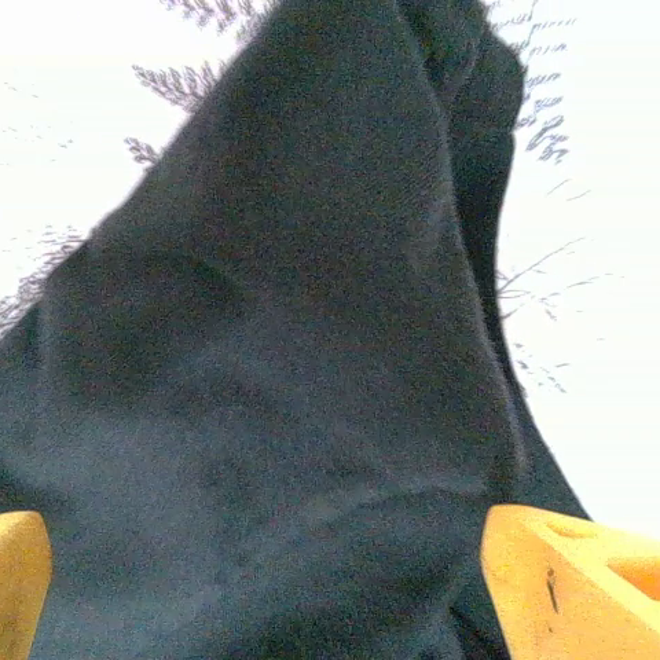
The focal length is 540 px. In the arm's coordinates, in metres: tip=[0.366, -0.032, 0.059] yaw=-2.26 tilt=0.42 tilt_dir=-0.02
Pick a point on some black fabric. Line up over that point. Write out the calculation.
Black fabric: at (253, 406)
Spot straight below the gripper: (304, 461)
Gap right in the image ≈ -0.014 m
Gap up in the image ≈ 0.012 m
Image right, in the arm's axes = (cos(yaw), sin(yaw)) = (cos(-2.26), sin(-2.26)) = (-0.636, -0.772)
Image up, in the arm's axes = (-sin(yaw), cos(yaw)) = (0.772, -0.636)
Move = gap right × image right + gap up × image up = -0.014 × (-0.636, -0.772) + 0.012 × (0.772, -0.636) = (0.018, 0.003) m
New position = tip + move = (0.366, -0.032) + (0.018, 0.003) = (0.384, -0.029) m
Length of the move = √(0.018² + 0.003²) = 0.018 m
Lined up before moving (within 0.02 m)? 0.018 < 0.02, so yes
